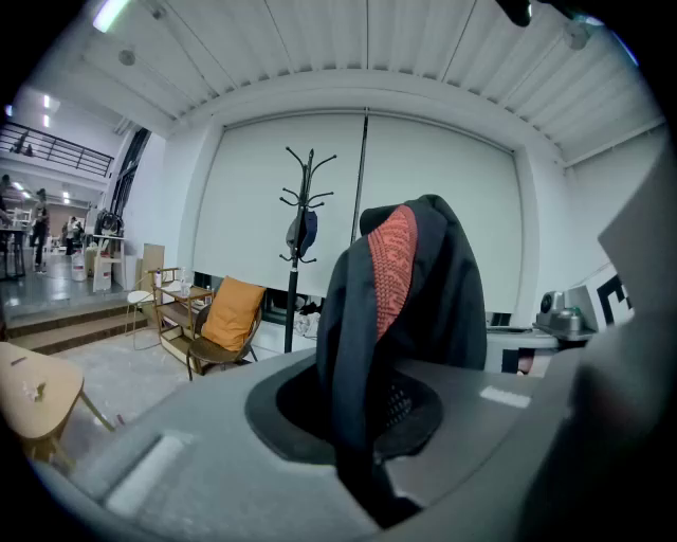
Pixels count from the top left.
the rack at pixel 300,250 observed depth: 34.2 in
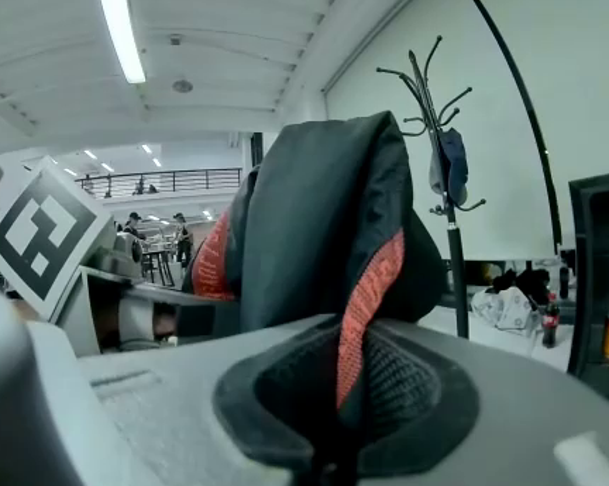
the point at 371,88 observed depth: 54.9 in
